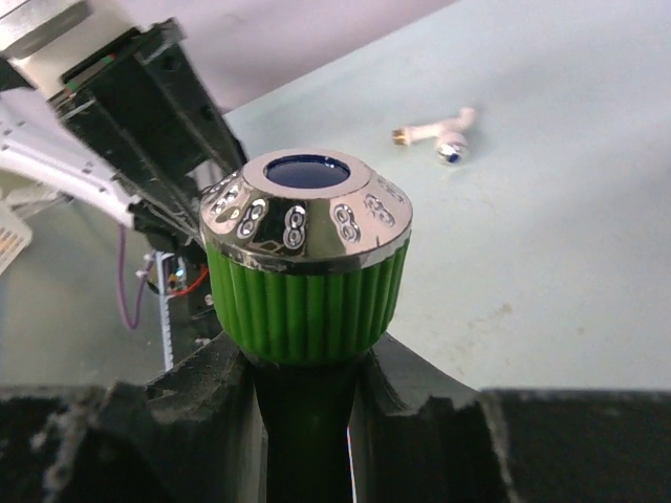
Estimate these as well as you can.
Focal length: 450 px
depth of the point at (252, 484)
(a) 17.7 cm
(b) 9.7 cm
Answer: (b)
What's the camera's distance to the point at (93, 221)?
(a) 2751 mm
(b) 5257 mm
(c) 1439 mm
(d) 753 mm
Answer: (d)
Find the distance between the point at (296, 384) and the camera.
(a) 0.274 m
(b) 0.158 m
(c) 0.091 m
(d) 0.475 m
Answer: (c)
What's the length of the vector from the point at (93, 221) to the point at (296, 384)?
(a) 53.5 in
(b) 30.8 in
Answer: (b)
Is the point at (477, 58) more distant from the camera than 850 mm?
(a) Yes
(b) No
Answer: (b)
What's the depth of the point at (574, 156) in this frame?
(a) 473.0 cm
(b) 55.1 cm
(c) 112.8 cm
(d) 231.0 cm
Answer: (b)
